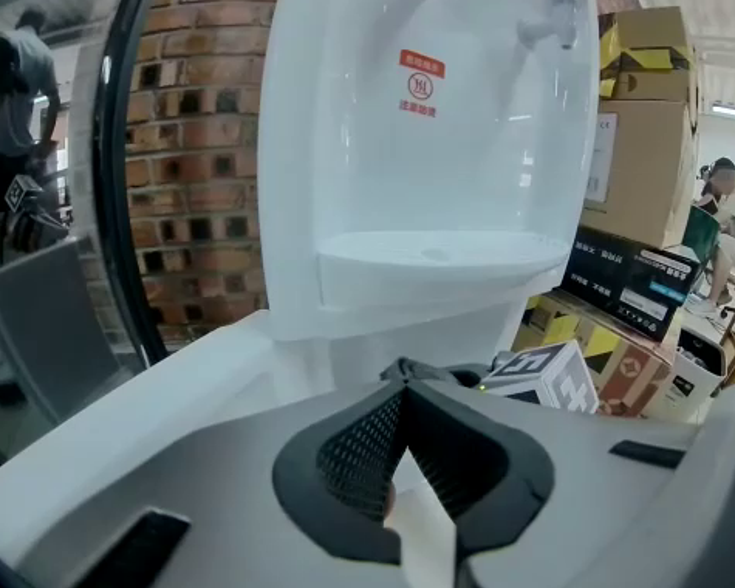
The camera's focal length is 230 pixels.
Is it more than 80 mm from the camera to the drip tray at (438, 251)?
yes
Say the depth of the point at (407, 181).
I'd estimate 150 mm.
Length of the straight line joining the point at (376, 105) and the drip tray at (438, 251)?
roughly 103 mm
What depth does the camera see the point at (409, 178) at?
Around 149 mm.
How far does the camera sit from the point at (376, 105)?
121 mm, roughly.
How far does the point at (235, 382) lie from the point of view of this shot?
Depth: 143 mm.
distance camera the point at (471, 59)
Estimated at 113 mm.
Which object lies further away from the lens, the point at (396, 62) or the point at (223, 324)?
The point at (223, 324) sits farther back.
